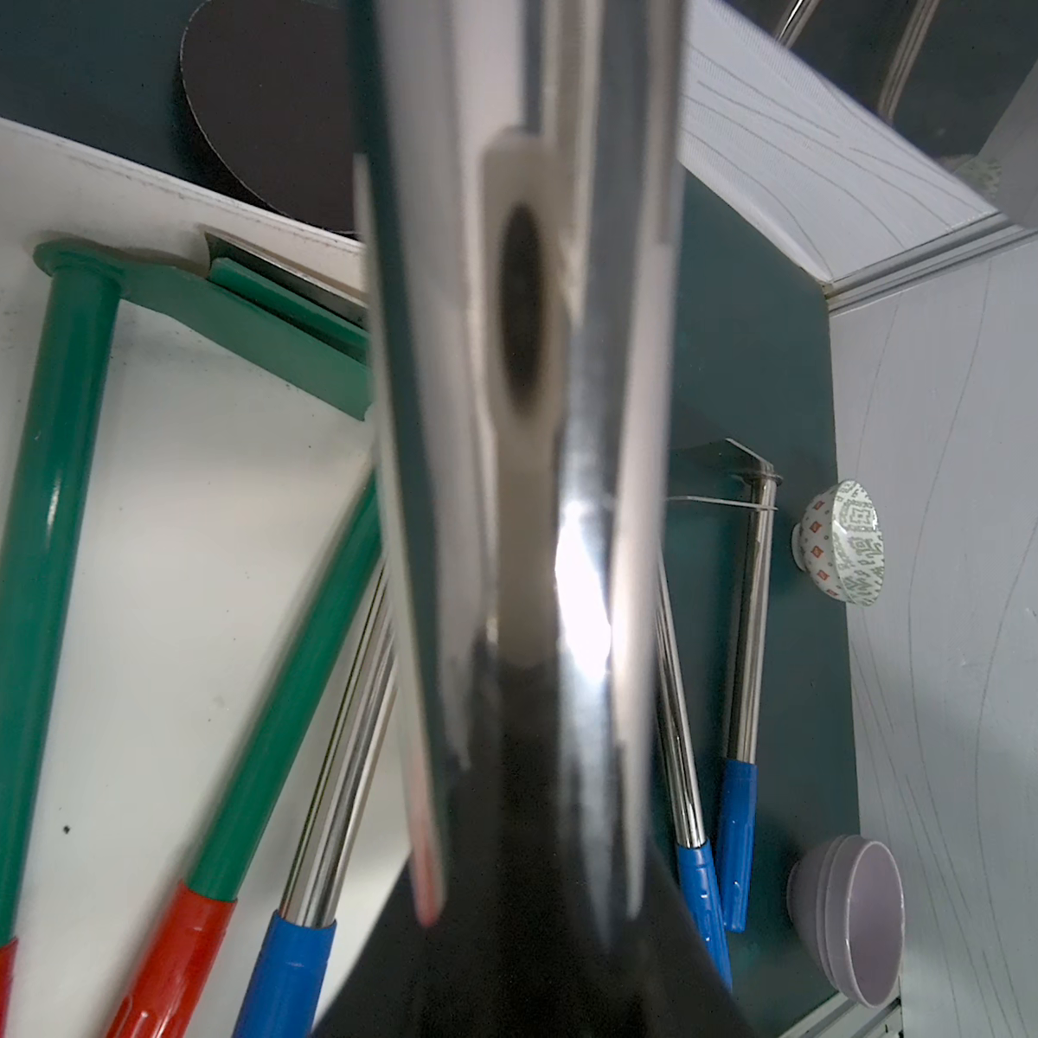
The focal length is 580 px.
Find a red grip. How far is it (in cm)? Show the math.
Location: (150, 1007)
Edges: (144, 957), (203, 986)
Span in the image = √((203 − 144)² + (986 − 957)²) = 66 px
True span ≈ 2.5 cm
Depth = focal length × true span ÷ span in the image = 580 × 2.5 ÷ 66 = 22.0 cm
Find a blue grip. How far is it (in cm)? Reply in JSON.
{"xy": [738, 809], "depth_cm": 44.8}
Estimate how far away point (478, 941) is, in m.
0.07
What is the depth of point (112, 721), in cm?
23.0
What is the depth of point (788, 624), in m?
0.57
